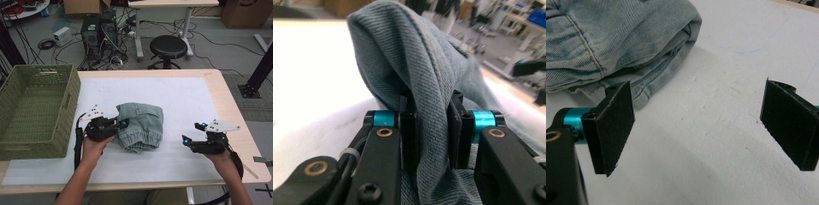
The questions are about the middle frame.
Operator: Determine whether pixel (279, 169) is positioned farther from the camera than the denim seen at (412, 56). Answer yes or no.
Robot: yes
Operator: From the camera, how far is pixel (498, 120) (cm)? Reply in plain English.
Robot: The depth of pixel (498, 120) is 8.4 centimeters.
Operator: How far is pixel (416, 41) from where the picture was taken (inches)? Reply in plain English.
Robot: The camera sees pixel (416, 41) at a depth of 3.2 inches.
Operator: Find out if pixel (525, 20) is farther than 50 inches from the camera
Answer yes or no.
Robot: yes
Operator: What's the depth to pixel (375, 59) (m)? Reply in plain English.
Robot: Relative to the camera, pixel (375, 59) sits at a depth of 0.095 meters.
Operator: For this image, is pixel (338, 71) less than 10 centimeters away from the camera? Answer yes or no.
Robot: no
